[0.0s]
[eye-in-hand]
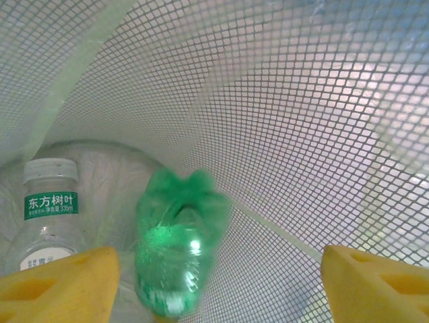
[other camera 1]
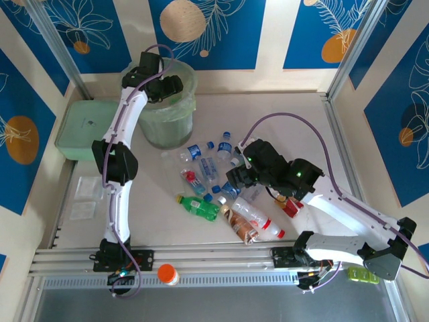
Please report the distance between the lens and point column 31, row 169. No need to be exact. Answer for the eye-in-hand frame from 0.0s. 22 cm
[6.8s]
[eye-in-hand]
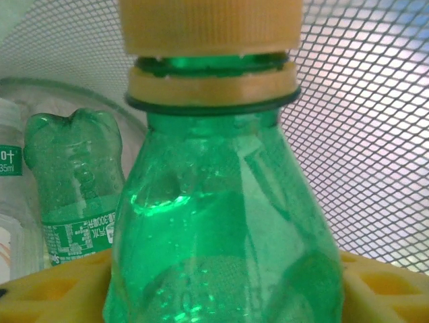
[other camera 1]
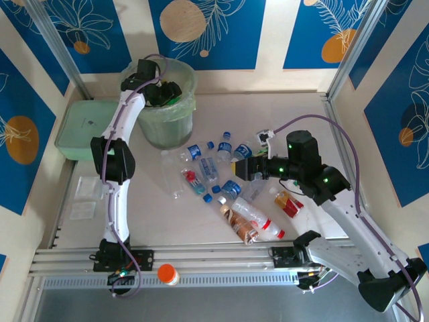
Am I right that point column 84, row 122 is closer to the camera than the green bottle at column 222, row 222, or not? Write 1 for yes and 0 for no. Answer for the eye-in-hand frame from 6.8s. 0
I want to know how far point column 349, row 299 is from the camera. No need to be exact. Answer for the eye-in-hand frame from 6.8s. 7 cm
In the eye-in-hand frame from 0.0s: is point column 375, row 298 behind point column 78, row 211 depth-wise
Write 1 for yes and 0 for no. 0
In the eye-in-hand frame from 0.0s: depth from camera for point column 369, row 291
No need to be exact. 7 cm
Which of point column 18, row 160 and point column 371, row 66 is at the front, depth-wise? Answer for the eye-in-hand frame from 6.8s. point column 18, row 160
